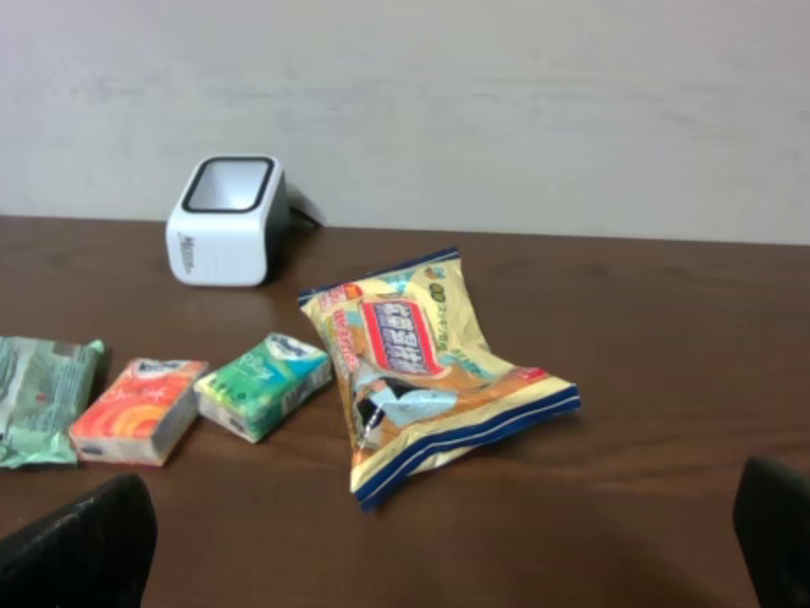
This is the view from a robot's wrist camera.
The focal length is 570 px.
(1) For the small green packet seen at x=4, y=429 to come early in a sideways sweep across the picture, which side should the sweep start on, left or right?
(A) right (B) left
Solution: B
(2) If a wipe transition reveals the image starting from the right edge, is the gripper revealed before or after the small green packet seen at x=4, y=429?
(A) before (B) after
Solution: A
